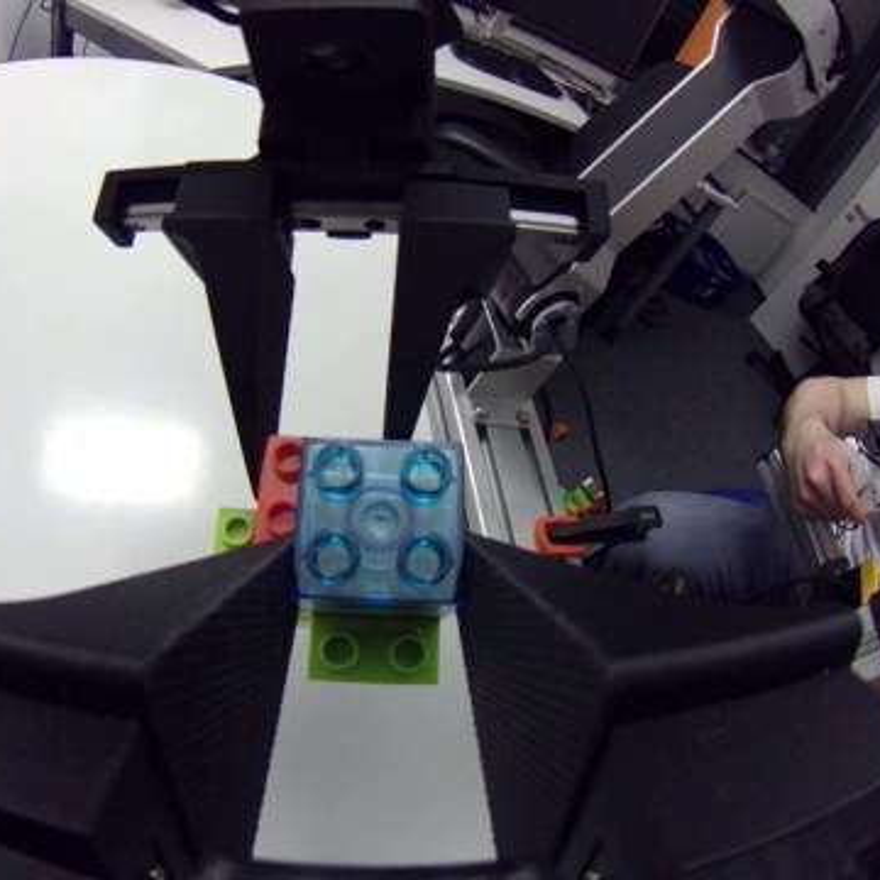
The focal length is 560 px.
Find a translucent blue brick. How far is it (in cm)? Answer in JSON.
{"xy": [385, 519], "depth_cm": 9.9}
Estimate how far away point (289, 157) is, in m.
0.148
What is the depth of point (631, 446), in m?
1.623
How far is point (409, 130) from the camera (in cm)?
14.2
